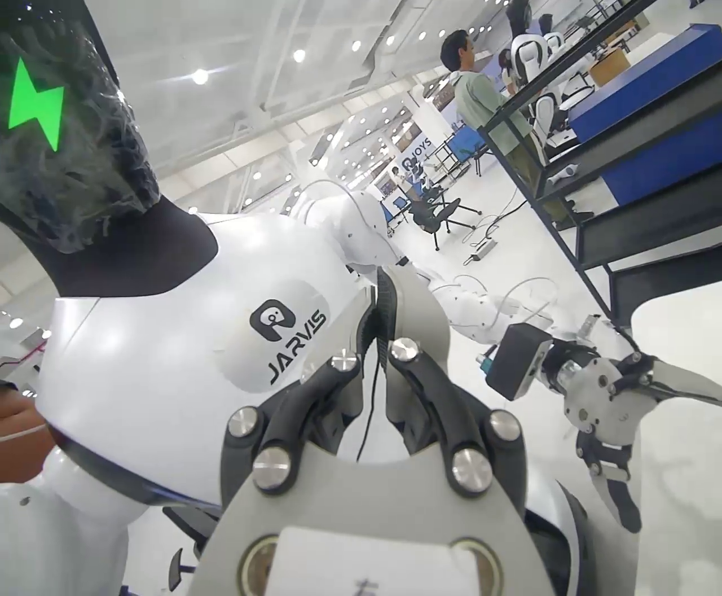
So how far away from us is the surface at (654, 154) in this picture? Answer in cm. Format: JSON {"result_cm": 117.2}
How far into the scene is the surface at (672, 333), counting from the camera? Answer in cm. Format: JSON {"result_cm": 42.9}
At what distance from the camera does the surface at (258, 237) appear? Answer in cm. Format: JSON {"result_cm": 28.4}
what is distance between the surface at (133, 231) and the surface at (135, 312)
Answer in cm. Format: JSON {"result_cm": 7.7}
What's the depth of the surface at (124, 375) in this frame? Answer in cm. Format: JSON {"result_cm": 18.0}
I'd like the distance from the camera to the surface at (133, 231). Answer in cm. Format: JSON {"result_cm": 22.3}
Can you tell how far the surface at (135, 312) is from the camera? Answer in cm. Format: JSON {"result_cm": 20.0}
